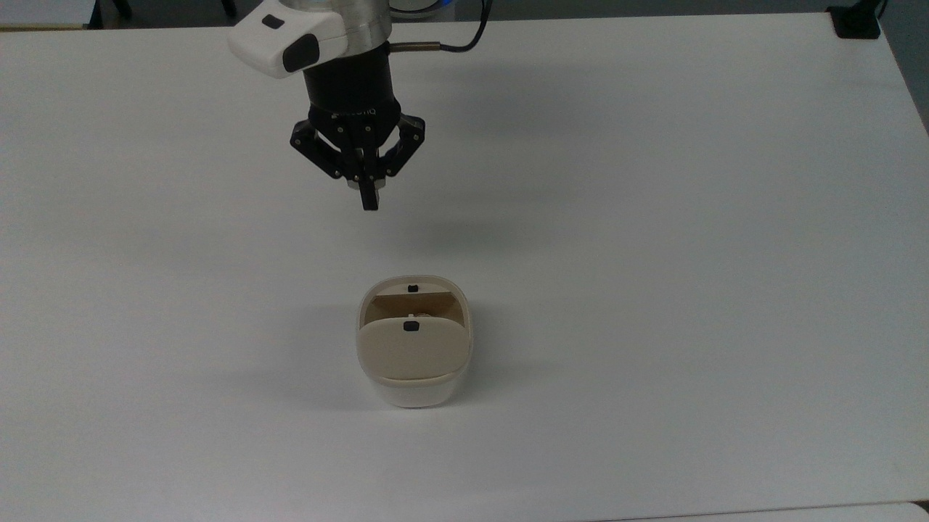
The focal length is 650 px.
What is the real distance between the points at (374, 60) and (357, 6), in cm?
5.3
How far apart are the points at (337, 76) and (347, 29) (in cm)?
4.5
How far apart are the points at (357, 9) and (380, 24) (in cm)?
2.8
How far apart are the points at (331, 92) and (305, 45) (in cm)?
6.2
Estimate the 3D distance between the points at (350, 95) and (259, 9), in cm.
9.5
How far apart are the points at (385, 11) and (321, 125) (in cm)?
12.8
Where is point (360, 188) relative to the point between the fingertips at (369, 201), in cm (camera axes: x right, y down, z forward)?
-0.6, -1.1, -2.6
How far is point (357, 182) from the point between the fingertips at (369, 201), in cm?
3.7
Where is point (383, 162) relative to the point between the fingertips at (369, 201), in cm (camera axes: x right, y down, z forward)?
1.9, -3.6, -4.0
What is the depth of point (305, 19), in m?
0.49
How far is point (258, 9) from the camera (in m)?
0.51
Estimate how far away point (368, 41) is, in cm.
51.7
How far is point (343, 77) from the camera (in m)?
0.54
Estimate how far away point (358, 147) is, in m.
0.61
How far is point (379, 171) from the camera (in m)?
0.64
